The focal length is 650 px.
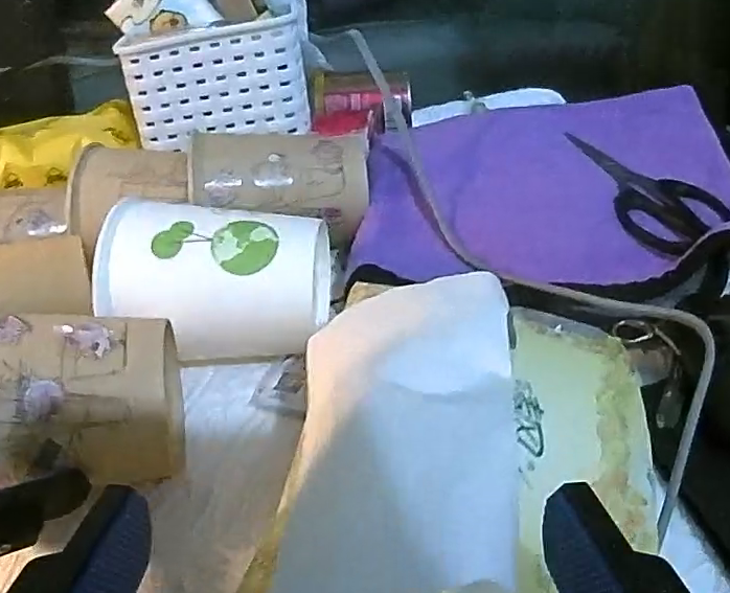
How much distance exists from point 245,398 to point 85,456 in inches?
2.97

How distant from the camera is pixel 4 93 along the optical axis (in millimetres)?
391

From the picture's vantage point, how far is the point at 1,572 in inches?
7.12

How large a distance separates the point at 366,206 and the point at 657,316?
14.6 cm

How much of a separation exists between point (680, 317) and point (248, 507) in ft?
0.526

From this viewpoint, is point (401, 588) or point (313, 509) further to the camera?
point (313, 509)

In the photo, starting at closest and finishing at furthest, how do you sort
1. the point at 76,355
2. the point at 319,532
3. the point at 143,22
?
1. the point at 319,532
2. the point at 76,355
3. the point at 143,22

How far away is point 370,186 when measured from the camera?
0.311m

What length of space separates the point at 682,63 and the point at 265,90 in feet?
2.164

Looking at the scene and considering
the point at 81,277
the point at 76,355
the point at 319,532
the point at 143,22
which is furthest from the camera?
the point at 143,22

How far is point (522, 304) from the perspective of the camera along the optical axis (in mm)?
238

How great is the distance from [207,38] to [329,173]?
0.334 feet

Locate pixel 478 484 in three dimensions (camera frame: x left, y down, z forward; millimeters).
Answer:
(-23, 37, 123)

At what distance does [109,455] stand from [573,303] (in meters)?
0.171

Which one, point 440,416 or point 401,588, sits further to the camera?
point 440,416

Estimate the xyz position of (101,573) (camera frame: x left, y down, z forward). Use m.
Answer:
(0.041, 0.043, 0.088)

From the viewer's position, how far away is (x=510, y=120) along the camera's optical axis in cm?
35.2

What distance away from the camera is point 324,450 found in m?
0.150

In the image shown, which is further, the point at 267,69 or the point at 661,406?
the point at 267,69

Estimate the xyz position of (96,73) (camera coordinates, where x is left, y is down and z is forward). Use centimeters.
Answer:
(19.0, -16.1, 41.4)

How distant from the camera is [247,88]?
1.092ft

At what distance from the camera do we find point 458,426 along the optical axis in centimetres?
13.8

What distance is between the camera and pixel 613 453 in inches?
6.53
